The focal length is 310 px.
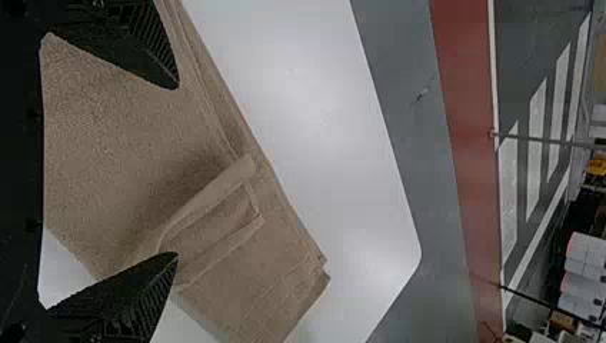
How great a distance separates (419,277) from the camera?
2.742 meters

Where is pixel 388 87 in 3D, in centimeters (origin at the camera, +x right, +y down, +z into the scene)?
(49.7, -48.3, 181.0)

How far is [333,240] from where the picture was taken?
502mm

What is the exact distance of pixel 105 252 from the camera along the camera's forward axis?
0.914 ft

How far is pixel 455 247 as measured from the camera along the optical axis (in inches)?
122.49

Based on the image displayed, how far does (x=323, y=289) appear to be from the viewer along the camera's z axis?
1.515 feet

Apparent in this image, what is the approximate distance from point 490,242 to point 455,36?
2.723 m

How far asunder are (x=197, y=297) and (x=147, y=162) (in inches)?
6.46

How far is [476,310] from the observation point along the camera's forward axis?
406.3cm

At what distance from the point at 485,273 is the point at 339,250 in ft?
14.008

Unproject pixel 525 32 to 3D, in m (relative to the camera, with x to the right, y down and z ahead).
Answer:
(2.244, -1.397, 3.095)

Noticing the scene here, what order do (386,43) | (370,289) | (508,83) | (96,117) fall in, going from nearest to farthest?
(96,117) → (370,289) → (386,43) → (508,83)

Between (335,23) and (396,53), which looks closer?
(335,23)

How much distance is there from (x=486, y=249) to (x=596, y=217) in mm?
4762

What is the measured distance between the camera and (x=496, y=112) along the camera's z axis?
9.984 ft

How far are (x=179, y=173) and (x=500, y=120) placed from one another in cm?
360.0

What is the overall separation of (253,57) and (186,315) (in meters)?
0.302

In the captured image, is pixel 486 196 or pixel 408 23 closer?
pixel 408 23

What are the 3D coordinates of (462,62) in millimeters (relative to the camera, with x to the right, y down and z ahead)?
(1223, -831, 2361)

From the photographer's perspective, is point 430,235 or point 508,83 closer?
point 430,235

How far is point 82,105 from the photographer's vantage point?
24.5 centimetres

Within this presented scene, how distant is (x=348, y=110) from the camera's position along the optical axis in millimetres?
455

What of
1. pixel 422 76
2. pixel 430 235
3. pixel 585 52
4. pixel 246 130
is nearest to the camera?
pixel 246 130
